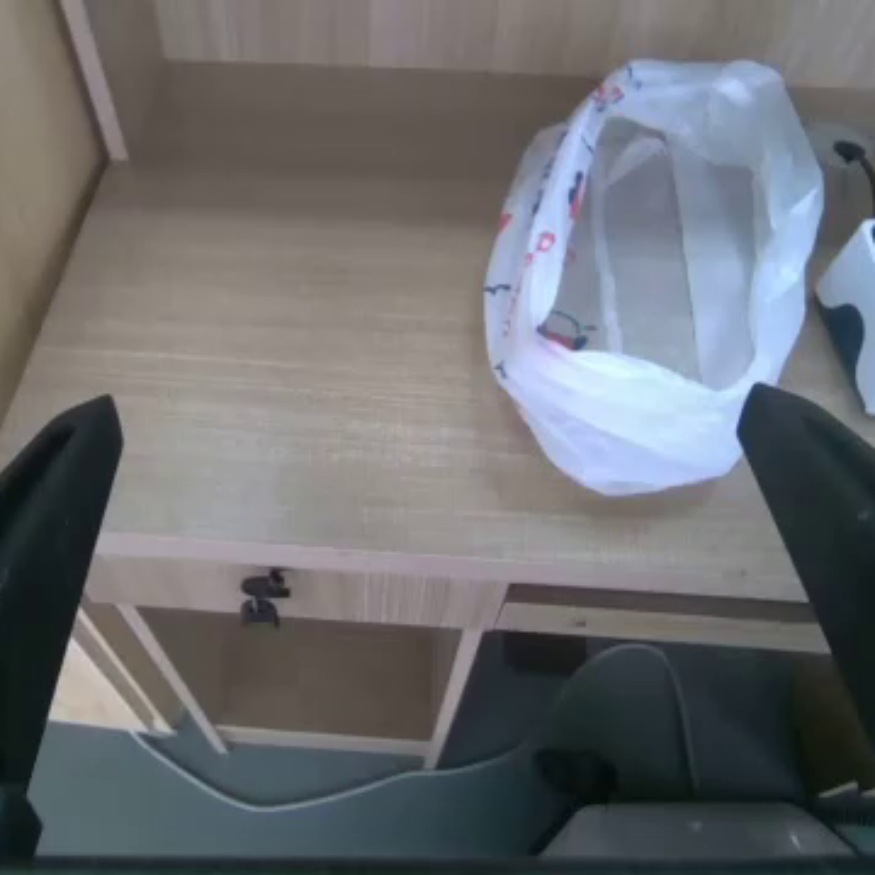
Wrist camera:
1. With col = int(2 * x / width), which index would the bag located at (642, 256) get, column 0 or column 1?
Column 1
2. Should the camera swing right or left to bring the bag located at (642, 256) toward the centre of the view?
Right
